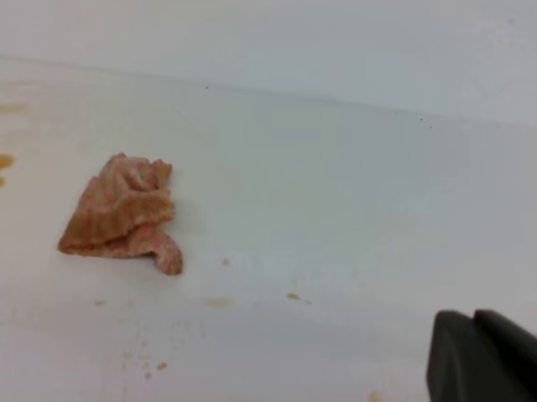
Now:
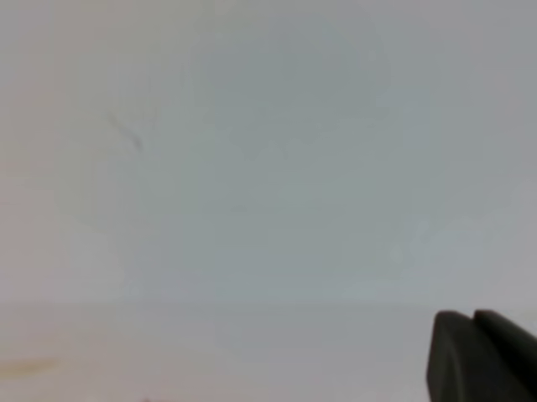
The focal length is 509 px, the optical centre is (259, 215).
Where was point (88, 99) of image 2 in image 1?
out of view
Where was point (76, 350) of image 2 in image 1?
[61, 108]
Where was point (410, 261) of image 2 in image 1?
[427, 63]
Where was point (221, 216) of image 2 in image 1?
out of view
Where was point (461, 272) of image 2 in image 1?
[477, 82]
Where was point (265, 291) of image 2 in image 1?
[266, 77]
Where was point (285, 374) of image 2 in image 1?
[277, 159]
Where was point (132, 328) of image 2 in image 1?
[121, 96]
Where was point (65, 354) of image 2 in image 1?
[49, 111]
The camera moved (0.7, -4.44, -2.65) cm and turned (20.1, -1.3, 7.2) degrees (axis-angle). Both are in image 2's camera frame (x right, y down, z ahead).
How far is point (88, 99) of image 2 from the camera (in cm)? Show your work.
Same point in image 1: out of view, so can't triangulate
Depth by eye ≈ 57.7 cm
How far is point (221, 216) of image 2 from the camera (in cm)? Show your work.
Same point in image 1: out of view, so can't triangulate
Depth by eye ≈ 62.7 cm
